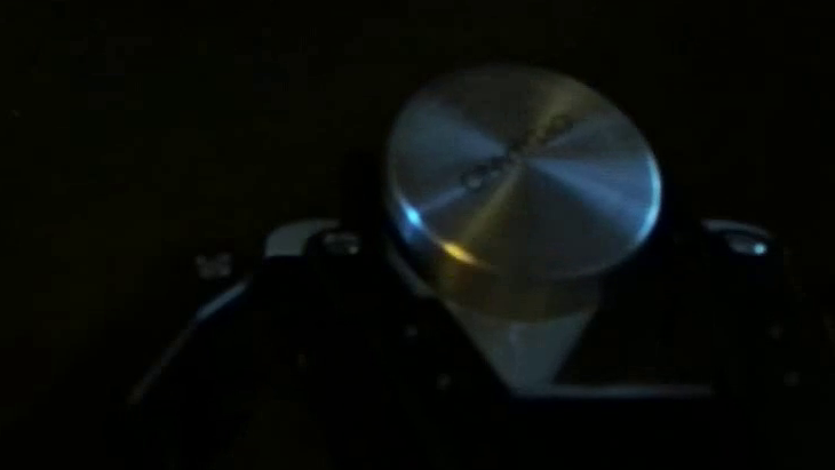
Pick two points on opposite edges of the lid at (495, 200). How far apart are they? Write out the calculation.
Real size ≈ 4.0 cm
Opposite edges: (392, 130), (607, 276)
Apparent size = √((607 − 392)² + (276 − 130)²) = 260 px
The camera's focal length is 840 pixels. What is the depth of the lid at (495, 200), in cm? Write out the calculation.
Depth = focal length × real size / apparent size = 840 × 4.0 / 260 = 12.9 cm
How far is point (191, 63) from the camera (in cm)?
26.0
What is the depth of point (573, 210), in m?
0.13
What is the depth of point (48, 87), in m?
0.26
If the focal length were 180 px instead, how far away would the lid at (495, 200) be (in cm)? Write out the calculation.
Depth = focal length × real size / apparent size = 180 × 4.0 / 260 = 2.8 cm
